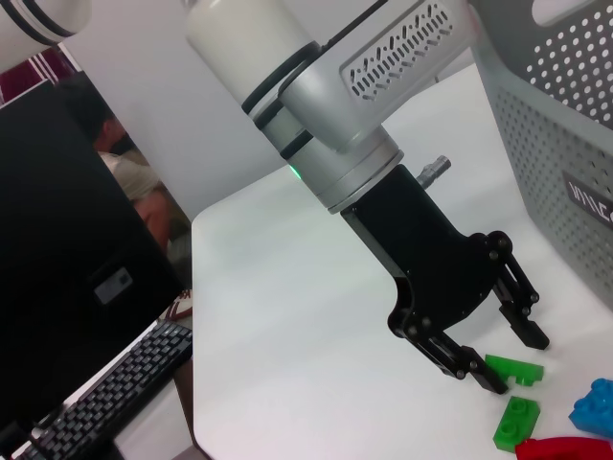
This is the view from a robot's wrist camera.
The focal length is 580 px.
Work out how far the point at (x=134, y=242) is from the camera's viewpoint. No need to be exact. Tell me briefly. Close to 78 cm.
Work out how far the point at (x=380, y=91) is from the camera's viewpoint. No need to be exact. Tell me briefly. Close to 28 cm.
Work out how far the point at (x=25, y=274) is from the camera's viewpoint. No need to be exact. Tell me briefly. Close to 69 cm.
